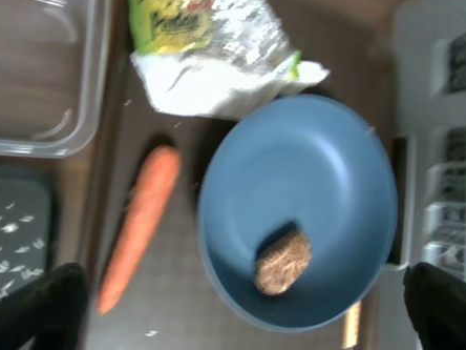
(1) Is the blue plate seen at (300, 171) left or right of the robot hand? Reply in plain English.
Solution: To reach the blue plate seen at (300, 171), the hand has to go right.
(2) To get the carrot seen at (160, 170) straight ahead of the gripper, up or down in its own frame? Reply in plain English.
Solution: In the gripper frame, pointing straight at the carrot seen at (160, 170) requires the gripper to move down.
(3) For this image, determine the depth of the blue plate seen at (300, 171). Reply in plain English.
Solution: The distance between the camera and the blue plate seen at (300, 171) comes out to 13.5 in.
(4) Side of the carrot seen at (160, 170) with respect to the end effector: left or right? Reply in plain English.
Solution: To bring the tool in line with the carrot seen at (160, 170), nudge it left.
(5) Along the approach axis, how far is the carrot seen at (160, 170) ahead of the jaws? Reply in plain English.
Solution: For the fingertips to be even with the carrot seen at (160, 170), the arm must advance 6.3 in.
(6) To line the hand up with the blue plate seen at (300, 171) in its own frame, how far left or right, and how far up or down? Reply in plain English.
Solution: To center the blue plate seen at (300, 171) on the tool axis, the gripper moves 2.1 in right and 3.5 in down.
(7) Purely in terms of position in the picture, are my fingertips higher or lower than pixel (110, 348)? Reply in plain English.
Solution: The fingertips are higher in the picture.
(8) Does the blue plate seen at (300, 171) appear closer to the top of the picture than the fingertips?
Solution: Yes.
